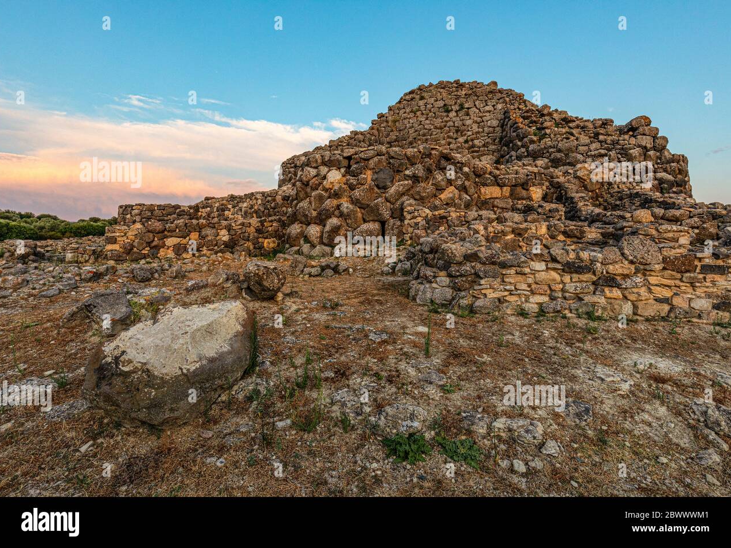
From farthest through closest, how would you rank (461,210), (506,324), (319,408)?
(461,210) > (506,324) > (319,408)

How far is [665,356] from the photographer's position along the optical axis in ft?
13.7

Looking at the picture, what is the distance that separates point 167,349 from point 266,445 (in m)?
1.27

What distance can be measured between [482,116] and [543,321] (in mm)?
13725

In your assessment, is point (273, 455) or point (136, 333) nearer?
point (273, 455)

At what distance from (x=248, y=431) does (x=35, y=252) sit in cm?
1294

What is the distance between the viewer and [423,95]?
1649 centimetres

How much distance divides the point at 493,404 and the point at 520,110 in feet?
52.7

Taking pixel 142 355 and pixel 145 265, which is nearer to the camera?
pixel 142 355

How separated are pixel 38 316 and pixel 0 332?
72cm

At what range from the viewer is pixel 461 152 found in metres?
14.2

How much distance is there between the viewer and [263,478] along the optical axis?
2298mm

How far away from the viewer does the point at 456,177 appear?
11543 millimetres

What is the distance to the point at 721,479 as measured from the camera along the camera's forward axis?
236 centimetres

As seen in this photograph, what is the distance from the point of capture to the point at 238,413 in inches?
118

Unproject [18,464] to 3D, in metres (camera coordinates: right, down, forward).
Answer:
(-2.64, 1.45, 2.35)

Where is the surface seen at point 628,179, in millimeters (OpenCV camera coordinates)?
(9980, -3596, 11752)

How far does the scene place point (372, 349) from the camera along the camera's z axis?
4.23 m

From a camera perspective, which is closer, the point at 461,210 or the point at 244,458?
the point at 244,458

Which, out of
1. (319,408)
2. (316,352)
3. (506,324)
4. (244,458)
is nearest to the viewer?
(244,458)

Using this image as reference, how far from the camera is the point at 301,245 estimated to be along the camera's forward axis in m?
11.7

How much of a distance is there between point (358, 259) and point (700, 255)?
25.1 feet

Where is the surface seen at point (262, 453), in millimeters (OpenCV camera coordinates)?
(-843, 1464, 2528)
